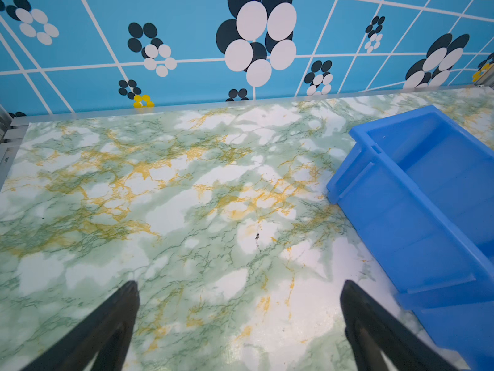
Which way is the bin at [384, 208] from the fingertips, left or right, and how far, in millimeters? Use signs: + is right.
Answer: +174
Moving forward 60 mm along where it's aimed, does the hand stay short of the bin? Reply YES or NO.
Answer: YES
